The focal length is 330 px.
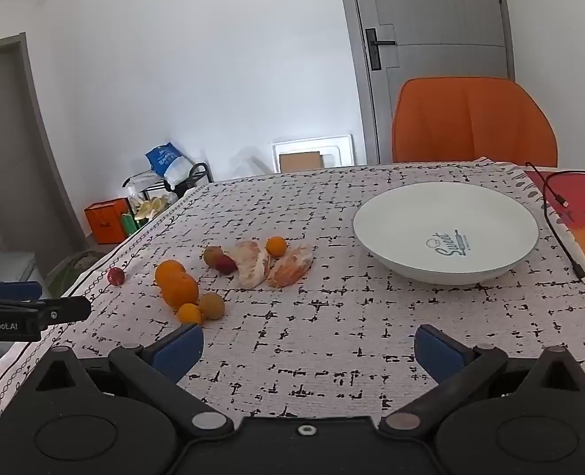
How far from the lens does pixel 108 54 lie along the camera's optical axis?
72.57 inches

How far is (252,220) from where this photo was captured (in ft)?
1.645

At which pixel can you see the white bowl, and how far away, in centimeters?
(404, 216), 39.4 centimeters

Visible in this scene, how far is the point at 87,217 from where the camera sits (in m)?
2.439

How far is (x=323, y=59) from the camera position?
162.0cm

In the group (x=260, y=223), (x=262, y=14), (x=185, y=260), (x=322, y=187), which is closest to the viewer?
(x=185, y=260)

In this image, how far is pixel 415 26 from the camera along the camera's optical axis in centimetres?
138.4

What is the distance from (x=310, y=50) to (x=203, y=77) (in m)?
0.680

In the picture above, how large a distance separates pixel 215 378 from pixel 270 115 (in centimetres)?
181.6

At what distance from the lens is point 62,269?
231.4cm

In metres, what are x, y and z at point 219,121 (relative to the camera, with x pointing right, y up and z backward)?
(-0.464, 0.727, -1.955)

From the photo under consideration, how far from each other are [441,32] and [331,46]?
23.87 inches

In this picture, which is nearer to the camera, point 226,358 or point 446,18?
point 226,358

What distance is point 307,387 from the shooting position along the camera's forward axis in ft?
0.739

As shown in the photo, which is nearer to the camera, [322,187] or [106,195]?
[322,187]

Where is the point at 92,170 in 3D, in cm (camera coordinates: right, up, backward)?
(-169.1, 57.0, -238.1)

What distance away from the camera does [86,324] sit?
1.115ft

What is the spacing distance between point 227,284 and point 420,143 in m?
0.625
